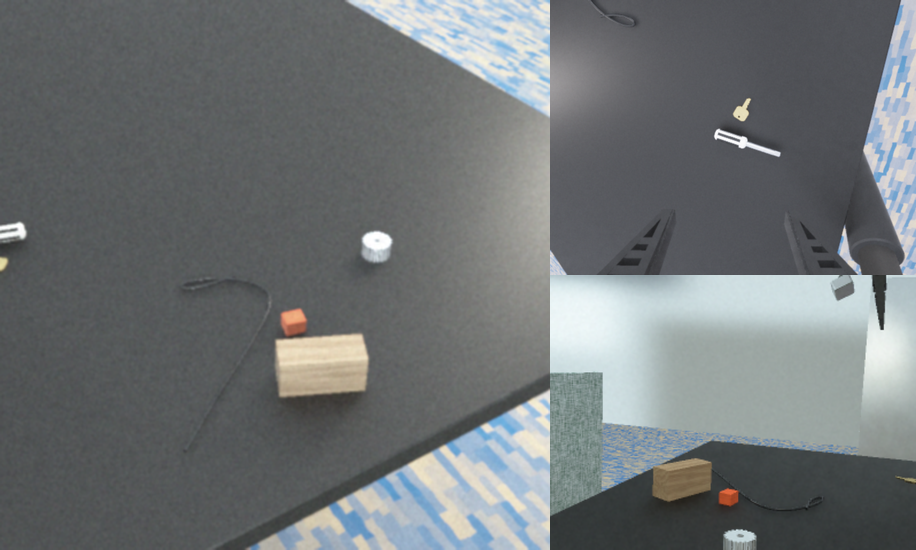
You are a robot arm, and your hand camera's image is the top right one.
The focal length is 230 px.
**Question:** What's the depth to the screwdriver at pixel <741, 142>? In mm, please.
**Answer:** 388 mm

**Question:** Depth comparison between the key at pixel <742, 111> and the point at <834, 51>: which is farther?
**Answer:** the key at pixel <742, 111>

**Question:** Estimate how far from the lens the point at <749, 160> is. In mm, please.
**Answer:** 424 mm

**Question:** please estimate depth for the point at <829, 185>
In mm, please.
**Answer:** 402 mm

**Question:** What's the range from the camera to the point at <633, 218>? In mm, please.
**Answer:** 628 mm

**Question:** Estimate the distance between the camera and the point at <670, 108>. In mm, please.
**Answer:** 420 mm

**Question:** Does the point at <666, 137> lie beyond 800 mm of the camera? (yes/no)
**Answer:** no

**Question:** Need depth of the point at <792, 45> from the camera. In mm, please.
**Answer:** 313 mm

